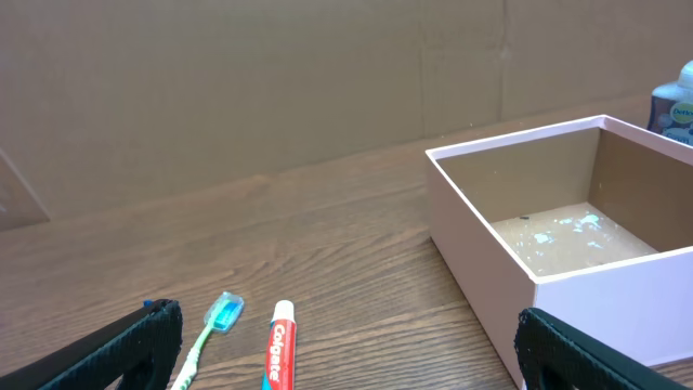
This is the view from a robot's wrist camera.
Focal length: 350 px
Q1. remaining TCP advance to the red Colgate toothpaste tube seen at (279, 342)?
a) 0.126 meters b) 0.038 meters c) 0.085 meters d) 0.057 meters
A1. a) 0.126 meters

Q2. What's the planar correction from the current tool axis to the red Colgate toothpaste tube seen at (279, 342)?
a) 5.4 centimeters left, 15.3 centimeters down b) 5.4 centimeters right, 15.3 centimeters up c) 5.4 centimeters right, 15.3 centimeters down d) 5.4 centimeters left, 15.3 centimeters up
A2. a) 5.4 centimeters left, 15.3 centimeters down

